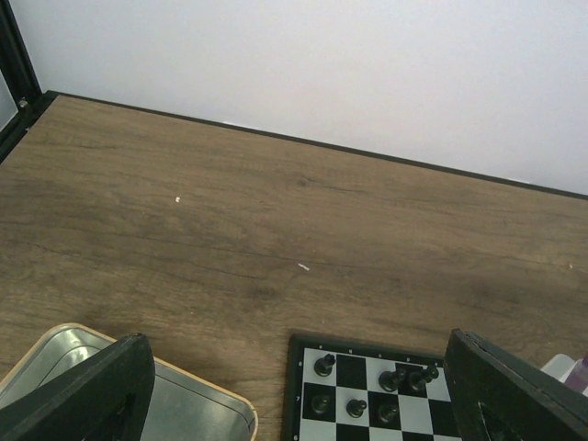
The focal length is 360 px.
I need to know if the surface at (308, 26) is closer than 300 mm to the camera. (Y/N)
N

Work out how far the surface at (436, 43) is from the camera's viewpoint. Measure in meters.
0.494 m, roughly.

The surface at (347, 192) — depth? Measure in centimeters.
Roughly 53.9 cm from the viewpoint.

